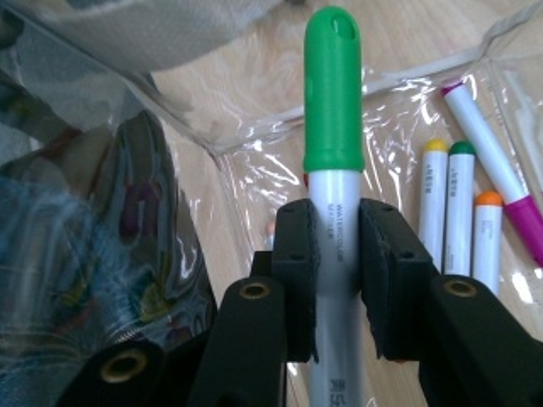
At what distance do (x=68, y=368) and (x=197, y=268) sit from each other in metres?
0.10

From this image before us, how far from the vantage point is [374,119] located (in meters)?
0.25

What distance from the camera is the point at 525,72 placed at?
0.769 feet

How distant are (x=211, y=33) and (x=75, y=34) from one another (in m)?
0.03

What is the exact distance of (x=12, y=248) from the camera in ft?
0.89

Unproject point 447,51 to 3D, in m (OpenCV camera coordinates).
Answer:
(0.122, -0.105, 0.245)

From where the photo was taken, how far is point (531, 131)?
0.752 ft

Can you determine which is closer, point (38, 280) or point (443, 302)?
point (443, 302)

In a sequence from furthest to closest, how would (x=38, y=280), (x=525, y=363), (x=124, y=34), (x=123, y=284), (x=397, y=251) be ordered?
(x=123, y=284) > (x=38, y=280) > (x=124, y=34) > (x=397, y=251) > (x=525, y=363)

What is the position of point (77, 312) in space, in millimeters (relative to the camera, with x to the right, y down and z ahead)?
(-141, 80, 281)

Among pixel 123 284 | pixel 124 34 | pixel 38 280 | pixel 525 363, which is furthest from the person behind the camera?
pixel 123 284

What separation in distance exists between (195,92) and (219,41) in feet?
0.57

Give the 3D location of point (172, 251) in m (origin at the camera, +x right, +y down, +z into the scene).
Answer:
(-0.074, 0.037, 0.287)

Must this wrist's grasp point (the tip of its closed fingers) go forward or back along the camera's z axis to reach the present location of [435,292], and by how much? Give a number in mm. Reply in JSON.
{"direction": "back", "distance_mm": 44}

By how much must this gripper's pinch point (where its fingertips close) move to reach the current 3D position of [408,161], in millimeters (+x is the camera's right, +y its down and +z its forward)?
(73, -34, 129)

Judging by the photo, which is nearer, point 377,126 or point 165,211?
point 377,126

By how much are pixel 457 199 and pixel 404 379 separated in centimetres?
11.8

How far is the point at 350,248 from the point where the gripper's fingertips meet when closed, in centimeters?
1.5

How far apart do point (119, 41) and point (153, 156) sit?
0.20 metres

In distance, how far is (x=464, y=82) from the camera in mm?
239

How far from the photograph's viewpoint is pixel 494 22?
242mm

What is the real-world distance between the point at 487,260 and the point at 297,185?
0.13m

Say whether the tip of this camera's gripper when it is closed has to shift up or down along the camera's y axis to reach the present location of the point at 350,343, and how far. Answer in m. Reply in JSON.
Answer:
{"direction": "down", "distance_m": 0.029}

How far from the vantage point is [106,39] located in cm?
9.8

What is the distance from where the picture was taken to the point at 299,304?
75mm

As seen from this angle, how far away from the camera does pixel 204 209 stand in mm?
264

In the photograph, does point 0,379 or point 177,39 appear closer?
point 177,39
